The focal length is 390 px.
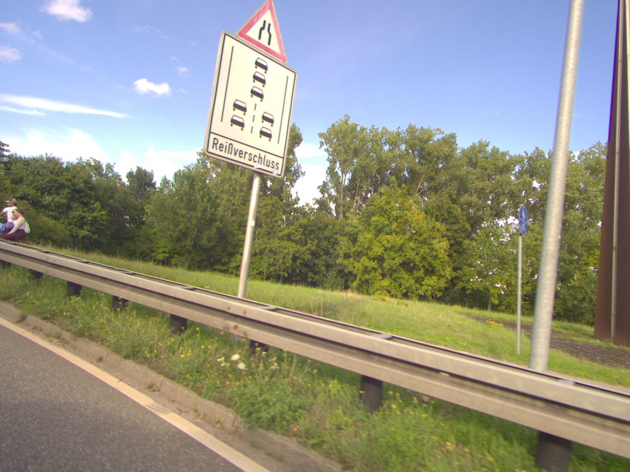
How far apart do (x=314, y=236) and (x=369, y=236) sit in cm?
765

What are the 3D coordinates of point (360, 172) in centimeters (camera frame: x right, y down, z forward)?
(755, -1016, 6453)

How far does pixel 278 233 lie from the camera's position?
47466 mm

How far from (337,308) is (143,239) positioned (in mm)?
48778

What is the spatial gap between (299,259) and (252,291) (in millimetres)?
35950

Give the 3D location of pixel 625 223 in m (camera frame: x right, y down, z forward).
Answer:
(9.71, -0.37, 11.98)

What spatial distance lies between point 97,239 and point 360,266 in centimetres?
2813

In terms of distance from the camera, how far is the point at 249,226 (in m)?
55.5

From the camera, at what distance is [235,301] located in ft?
31.3

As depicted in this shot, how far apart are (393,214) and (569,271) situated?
2176 cm

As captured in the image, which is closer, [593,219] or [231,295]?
[231,295]

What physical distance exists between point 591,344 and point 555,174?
10050mm

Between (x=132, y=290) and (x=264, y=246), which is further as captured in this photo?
(x=264, y=246)

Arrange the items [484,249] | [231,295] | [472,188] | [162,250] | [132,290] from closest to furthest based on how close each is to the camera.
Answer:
[132,290], [231,295], [484,249], [162,250], [472,188]

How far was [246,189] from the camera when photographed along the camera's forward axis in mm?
59149

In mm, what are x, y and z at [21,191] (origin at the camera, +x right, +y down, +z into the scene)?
(-27302, -3950, 36920)

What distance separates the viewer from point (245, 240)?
181ft

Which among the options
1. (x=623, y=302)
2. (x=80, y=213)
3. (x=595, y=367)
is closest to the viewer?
(x=595, y=367)

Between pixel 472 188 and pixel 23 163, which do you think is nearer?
pixel 23 163

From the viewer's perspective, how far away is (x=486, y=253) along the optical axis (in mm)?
49006

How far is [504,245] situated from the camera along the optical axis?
47.3 m

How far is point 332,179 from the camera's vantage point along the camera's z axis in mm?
72902

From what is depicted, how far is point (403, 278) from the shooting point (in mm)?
43639
